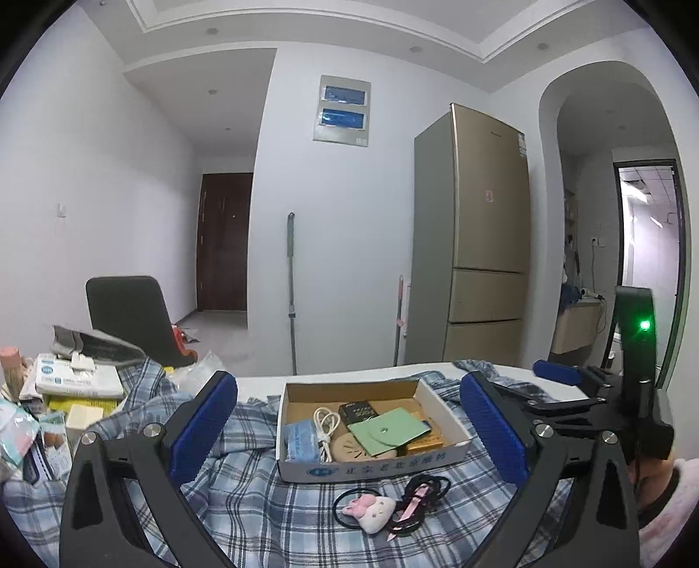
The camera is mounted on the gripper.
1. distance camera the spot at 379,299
about 156.7cm
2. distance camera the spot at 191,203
about 318.7cm
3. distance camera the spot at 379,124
about 139.9cm
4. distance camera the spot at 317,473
about 24.7cm
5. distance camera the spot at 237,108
about 205.3cm
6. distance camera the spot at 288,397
about 41.3cm
